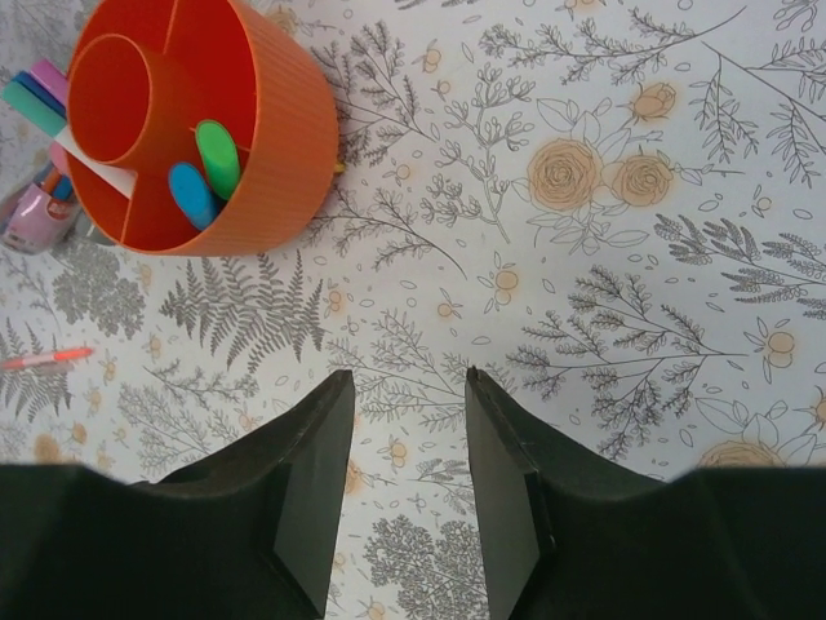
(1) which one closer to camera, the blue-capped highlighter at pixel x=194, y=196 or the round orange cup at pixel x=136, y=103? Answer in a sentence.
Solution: From the camera's viewpoint, the closer of the blue-capped highlighter at pixel x=194, y=196 and the round orange cup at pixel x=136, y=103 is the blue-capped highlighter.
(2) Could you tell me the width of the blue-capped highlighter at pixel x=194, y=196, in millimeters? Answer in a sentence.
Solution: The width of the blue-capped highlighter at pixel x=194, y=196 is 17 millimeters.
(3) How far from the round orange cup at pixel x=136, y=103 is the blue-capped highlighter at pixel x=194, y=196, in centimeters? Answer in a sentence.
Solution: The blue-capped highlighter at pixel x=194, y=196 and the round orange cup at pixel x=136, y=103 are 9.4 centimeters apart.
